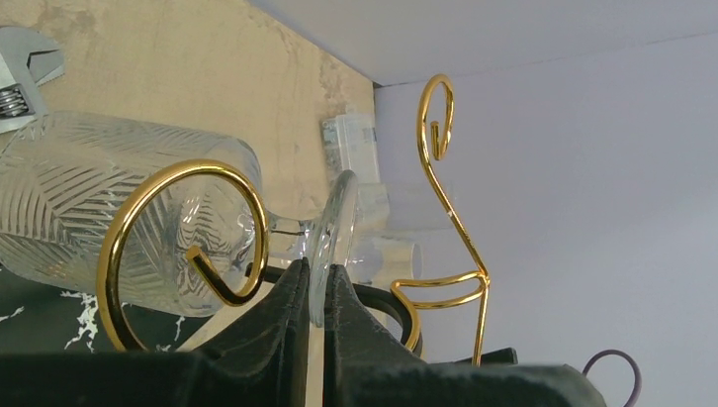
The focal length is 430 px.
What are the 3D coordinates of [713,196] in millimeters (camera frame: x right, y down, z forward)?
(631, -12, 773)

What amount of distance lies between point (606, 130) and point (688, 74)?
15.8 cm

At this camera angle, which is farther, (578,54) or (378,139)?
(378,139)

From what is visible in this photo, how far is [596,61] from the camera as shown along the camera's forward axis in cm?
83.7

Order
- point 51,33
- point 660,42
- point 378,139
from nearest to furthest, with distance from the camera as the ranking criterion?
point 51,33 → point 660,42 → point 378,139

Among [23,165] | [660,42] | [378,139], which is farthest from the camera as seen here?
[378,139]

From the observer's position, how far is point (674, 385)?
31.44 inches

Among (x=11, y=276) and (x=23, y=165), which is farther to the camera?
(x=11, y=276)

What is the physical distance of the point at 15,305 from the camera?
26.1cm

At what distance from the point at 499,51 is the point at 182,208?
2.608 feet

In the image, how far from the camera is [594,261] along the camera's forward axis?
843 millimetres

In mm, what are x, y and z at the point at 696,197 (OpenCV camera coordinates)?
(608, -11, 782)

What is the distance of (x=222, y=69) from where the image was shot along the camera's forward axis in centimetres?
48.3

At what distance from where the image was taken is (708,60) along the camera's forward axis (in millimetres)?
772

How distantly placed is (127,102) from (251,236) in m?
0.29

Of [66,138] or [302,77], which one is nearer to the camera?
[66,138]

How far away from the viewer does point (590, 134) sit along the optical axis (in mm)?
843

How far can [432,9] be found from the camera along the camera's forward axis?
605mm

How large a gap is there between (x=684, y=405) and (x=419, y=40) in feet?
2.67

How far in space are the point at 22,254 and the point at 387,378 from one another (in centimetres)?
14.6

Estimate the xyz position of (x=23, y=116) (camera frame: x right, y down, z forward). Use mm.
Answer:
(-228, -59, 276)

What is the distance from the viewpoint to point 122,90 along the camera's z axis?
0.36m

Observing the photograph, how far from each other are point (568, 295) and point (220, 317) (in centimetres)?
69.9
